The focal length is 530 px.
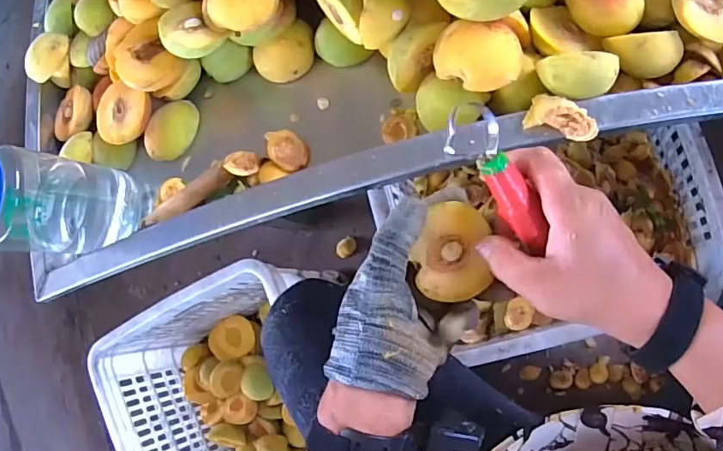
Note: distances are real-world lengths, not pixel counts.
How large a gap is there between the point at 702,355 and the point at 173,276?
0.945 m

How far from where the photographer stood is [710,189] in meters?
0.445

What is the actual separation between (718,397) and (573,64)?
0.232 meters

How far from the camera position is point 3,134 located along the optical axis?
1284 millimetres

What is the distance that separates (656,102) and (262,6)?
316mm

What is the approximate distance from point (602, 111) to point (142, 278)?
3.012 feet

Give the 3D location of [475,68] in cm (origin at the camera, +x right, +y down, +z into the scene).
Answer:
(7.8, -11.4, 35.9)

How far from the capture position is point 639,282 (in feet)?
0.800

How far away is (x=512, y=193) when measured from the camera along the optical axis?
0.909 feet

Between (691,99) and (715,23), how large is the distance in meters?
0.068

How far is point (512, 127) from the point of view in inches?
14.50

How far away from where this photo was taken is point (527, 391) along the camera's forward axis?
0.747 metres

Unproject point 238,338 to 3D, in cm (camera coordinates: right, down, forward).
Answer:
(-19.9, 17.6, 82.2)

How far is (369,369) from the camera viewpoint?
0.295 m

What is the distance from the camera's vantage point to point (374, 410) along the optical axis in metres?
0.299

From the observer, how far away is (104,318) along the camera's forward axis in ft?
3.431

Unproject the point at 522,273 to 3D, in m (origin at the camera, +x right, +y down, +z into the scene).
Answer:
(0.087, 0.025, 0.277)
